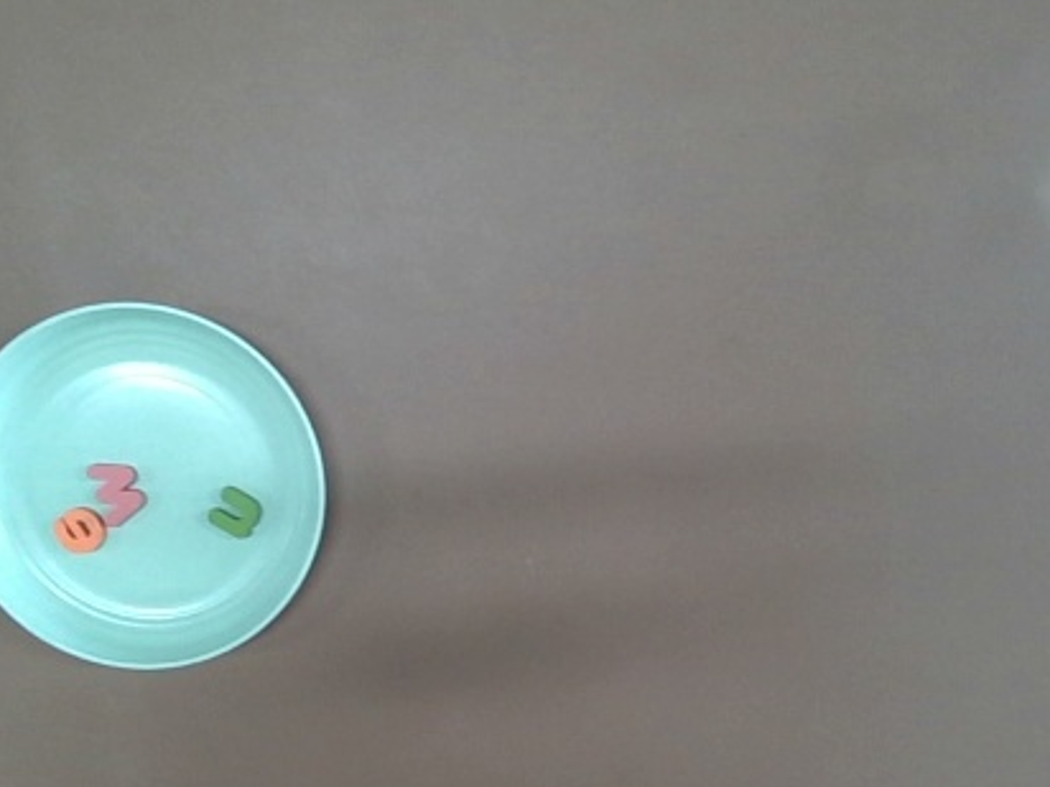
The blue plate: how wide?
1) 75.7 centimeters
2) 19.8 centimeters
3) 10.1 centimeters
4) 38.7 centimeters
2)
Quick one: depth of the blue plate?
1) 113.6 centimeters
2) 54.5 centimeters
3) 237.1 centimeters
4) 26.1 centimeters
2)
